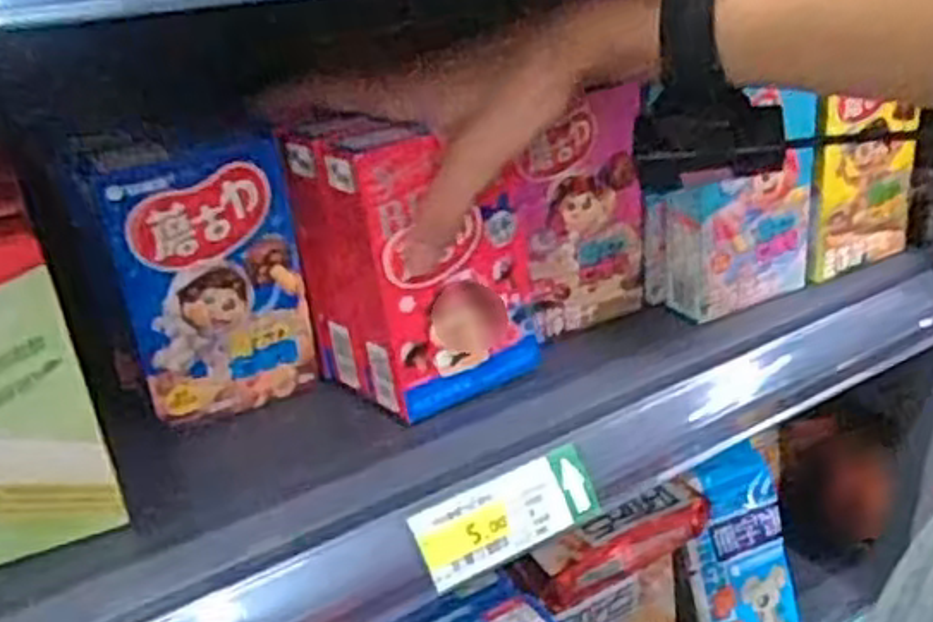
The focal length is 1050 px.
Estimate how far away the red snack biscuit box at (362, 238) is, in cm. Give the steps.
Edge pixels: (360, 118), (415, 423)
Physical size ≈ 15.9 cm
Size in the image = √((415 - 360)² + (423 - 118)²) = 310 px
Depth = focal length · physical size / size in the image = 1050 · 15.9 / 310 = 53.9 cm
